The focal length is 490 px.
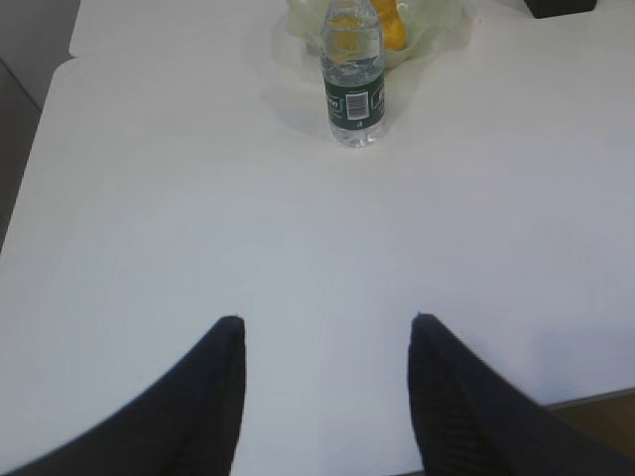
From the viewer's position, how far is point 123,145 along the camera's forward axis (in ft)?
1.874

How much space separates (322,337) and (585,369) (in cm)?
19.5

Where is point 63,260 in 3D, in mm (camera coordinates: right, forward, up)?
(-249, 483, -37)

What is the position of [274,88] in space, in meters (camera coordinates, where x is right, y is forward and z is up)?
(-0.054, 0.598, 0.164)

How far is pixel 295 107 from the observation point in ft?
1.876

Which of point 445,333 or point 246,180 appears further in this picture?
point 246,180

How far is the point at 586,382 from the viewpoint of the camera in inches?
13.88

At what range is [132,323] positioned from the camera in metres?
0.430

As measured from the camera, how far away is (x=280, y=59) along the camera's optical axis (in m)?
0.632

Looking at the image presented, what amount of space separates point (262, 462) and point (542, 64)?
1.656 ft

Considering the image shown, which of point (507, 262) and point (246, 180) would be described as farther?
point (246, 180)

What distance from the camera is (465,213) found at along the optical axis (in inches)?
17.81

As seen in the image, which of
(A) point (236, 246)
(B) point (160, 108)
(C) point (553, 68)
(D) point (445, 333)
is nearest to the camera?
(D) point (445, 333)

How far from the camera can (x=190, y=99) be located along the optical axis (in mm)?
606

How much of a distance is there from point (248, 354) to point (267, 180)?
18.7cm

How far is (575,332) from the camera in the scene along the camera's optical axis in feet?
1.229

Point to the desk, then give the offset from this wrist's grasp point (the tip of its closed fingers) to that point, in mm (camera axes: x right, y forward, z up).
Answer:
[198, 217], offset (-122, 372, 36)

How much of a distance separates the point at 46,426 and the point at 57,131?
36.3cm
